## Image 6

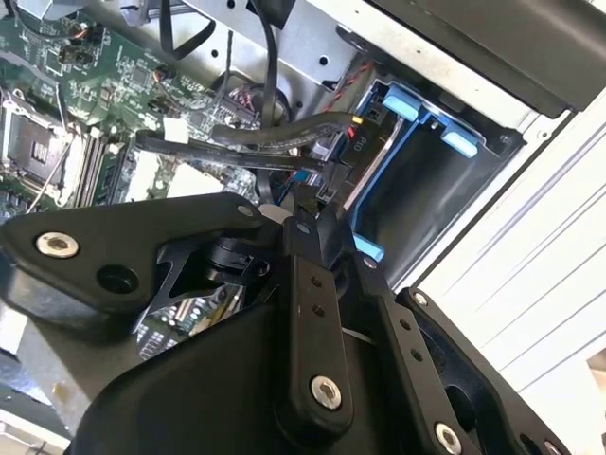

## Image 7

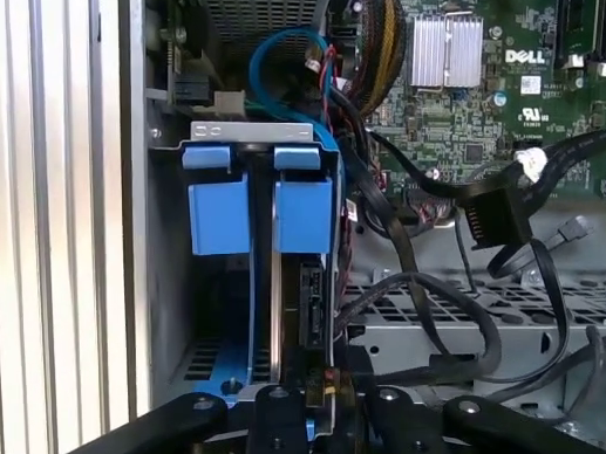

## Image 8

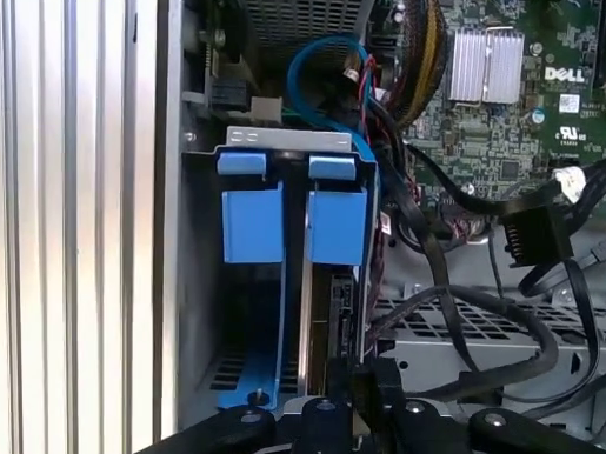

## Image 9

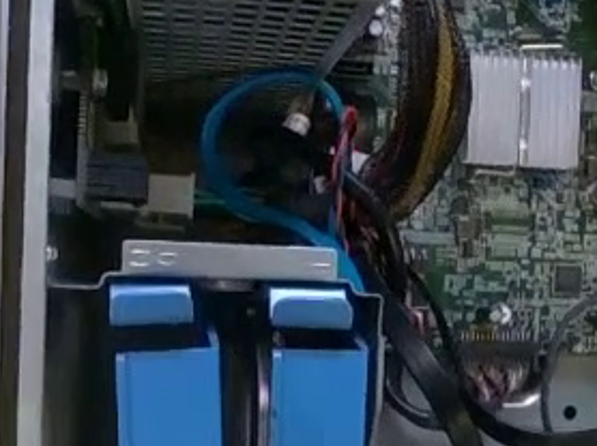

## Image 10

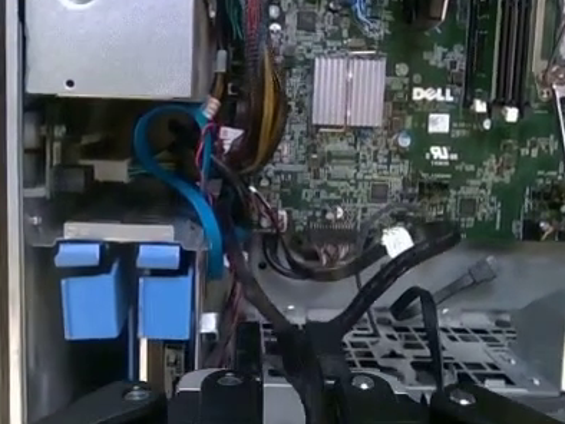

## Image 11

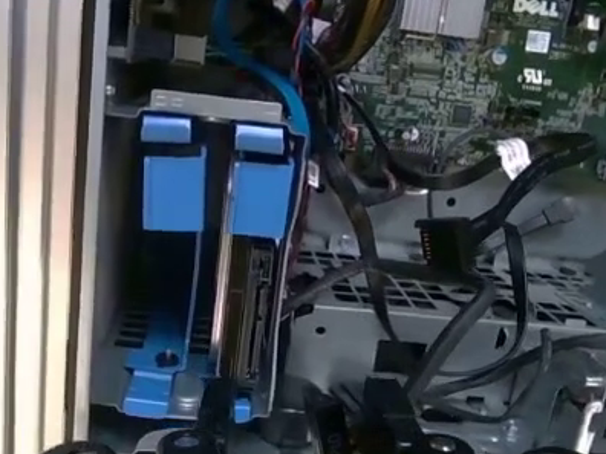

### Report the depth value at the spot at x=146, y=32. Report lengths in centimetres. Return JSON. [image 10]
{"result_cm": 20.1}

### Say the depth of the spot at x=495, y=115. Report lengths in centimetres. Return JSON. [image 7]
{"result_cm": 30.5}

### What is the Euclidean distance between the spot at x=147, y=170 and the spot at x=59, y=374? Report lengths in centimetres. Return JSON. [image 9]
{"result_cm": 4.9}

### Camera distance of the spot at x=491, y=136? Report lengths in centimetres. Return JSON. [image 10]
{"result_cm": 36.7}

